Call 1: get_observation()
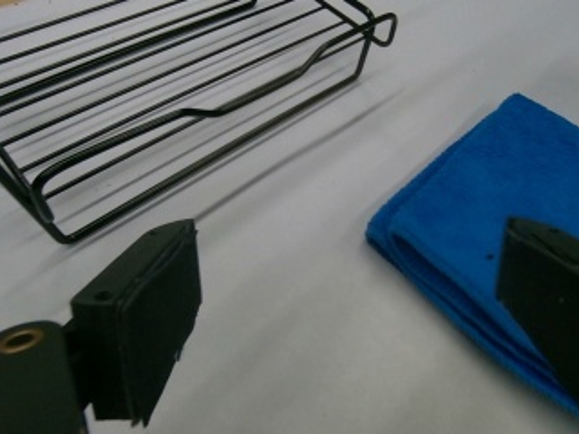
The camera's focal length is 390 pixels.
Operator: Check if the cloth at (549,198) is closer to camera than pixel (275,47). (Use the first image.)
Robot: Yep.
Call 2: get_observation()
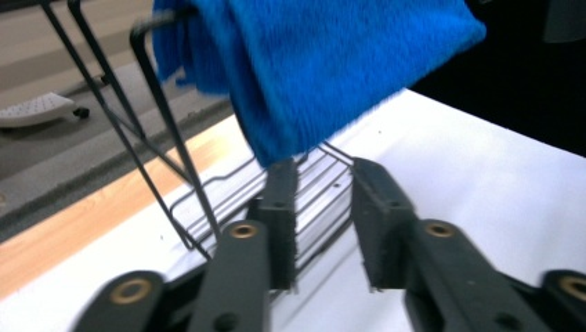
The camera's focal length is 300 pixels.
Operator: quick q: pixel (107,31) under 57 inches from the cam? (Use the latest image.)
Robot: Yep.
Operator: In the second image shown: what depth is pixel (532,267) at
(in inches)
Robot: 12.0 inches.
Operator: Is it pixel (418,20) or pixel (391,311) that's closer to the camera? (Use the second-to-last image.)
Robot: Pixel (391,311).
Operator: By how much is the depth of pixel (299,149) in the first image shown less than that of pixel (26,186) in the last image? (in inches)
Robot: 38.4 inches.
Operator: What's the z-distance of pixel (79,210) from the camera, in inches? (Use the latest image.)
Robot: 15.0 inches.
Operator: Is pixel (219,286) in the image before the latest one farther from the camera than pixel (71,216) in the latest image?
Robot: Nope.
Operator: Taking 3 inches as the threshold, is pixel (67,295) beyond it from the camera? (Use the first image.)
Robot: Yep.
